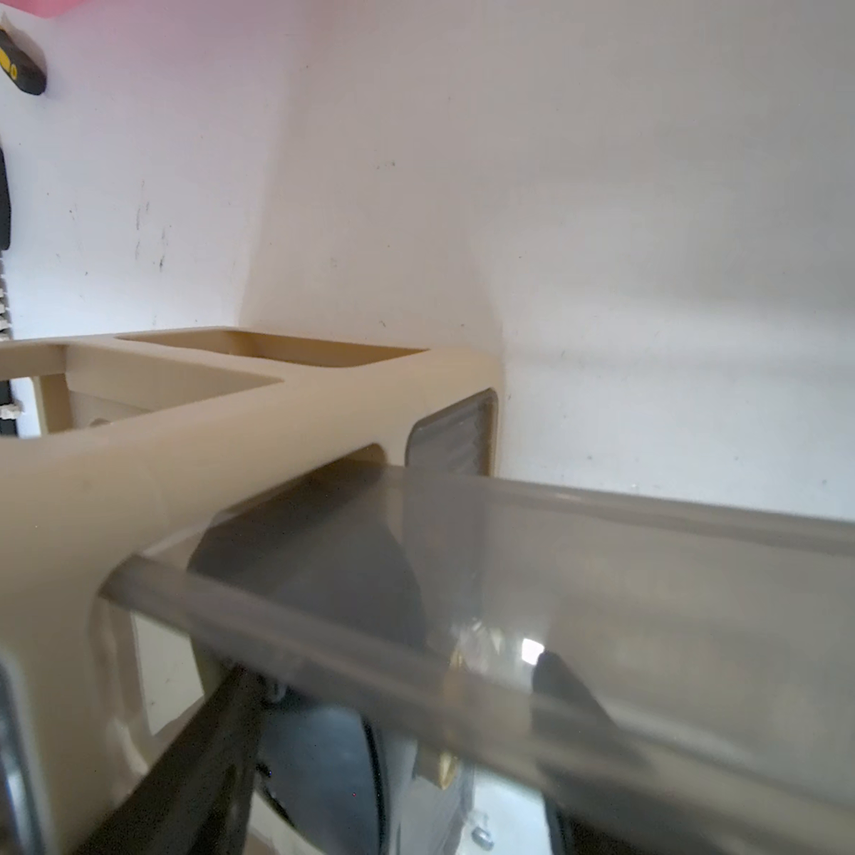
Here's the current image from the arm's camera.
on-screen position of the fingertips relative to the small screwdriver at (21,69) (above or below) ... Below
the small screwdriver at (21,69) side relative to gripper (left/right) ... Left
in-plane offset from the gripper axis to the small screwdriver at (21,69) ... Left 21.7 centimeters and up 13.5 centimeters
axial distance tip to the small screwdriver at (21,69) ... 27.2 centimeters
